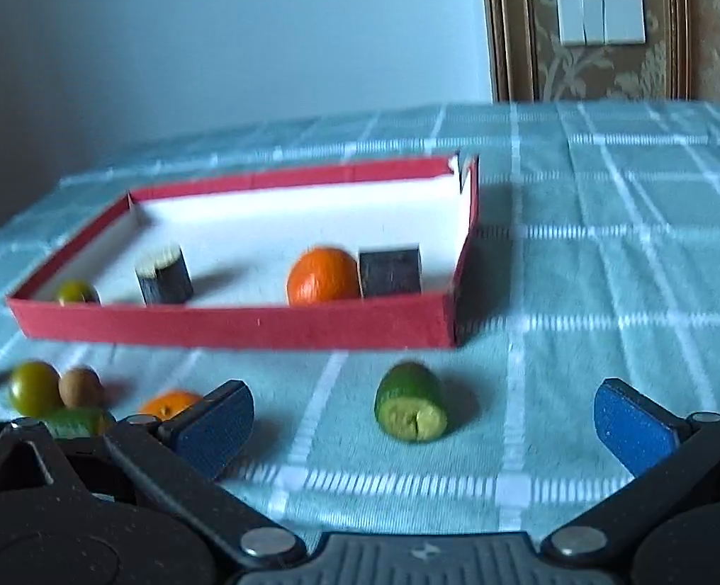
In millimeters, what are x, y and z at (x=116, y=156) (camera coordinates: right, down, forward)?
(-404, -213, 784)

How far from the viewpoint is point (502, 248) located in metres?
0.338

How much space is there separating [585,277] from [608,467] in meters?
0.141

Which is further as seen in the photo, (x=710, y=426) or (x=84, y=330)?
(x=84, y=330)

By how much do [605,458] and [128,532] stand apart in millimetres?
184

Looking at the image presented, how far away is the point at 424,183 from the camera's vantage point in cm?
41.0

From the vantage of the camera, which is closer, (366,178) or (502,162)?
(366,178)

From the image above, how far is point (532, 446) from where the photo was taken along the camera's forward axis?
0.660 ft

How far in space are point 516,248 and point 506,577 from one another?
0.303m

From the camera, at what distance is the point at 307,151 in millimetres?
604

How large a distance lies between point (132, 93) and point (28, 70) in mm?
265

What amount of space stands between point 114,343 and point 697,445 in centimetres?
32.5

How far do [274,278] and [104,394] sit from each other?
13.8 cm

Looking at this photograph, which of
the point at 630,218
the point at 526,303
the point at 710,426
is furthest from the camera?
the point at 630,218

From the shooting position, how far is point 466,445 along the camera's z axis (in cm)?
21.0

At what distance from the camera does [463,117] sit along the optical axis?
0.625 metres

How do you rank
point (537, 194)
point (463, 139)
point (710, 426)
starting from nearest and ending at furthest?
1. point (710, 426)
2. point (537, 194)
3. point (463, 139)

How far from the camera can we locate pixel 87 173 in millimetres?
733

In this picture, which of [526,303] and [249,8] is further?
[249,8]

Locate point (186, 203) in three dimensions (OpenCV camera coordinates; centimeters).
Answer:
(-16.1, -7.9, 46.5)

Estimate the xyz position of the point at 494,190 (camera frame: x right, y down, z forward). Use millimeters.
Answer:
(110, -84, 421)

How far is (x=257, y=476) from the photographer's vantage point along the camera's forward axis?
215 mm

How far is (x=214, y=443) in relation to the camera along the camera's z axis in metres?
0.111
